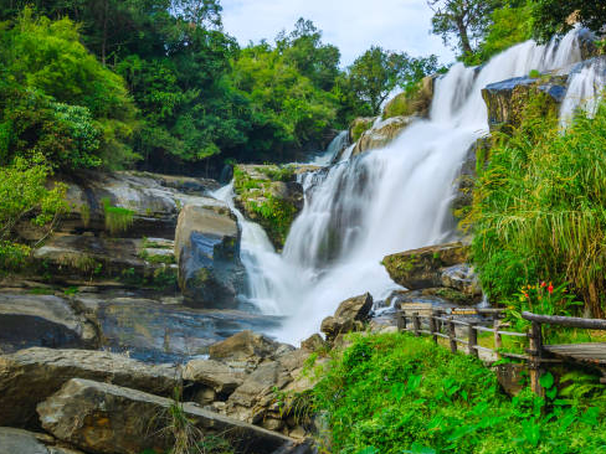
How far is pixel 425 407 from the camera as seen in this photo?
4.91 m

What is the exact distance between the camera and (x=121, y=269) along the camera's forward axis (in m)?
16.2

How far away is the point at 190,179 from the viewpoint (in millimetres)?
23824

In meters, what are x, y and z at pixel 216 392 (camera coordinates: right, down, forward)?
(-1.58, 3.03, 8.71)

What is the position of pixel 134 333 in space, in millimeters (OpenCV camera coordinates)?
(-4270, 2694, 12132)

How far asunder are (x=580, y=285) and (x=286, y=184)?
15546 millimetres

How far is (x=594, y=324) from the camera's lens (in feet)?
12.9

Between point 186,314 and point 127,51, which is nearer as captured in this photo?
point 186,314

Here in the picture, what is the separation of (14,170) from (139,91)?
19108 millimetres

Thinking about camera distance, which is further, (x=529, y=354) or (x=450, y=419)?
(x=529, y=354)

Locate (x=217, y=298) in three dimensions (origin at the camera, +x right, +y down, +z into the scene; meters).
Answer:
(-2.89, 2.42, 16.24)

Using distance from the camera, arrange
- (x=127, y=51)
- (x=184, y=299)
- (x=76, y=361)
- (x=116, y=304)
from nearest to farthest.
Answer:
(x=76, y=361) → (x=116, y=304) → (x=184, y=299) → (x=127, y=51)

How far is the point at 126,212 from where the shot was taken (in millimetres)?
17087

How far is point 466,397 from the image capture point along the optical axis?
196 inches

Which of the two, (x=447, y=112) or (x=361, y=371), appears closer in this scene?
(x=361, y=371)

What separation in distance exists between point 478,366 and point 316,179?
16.7 meters

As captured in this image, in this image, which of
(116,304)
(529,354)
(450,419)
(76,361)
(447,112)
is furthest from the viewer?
(447,112)

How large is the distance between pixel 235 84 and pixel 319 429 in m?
33.3

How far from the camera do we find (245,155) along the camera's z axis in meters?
32.9

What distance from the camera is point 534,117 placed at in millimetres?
11143

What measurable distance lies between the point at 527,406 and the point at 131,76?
26.9 m

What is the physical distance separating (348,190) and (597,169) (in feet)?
42.4

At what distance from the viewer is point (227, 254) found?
16832mm
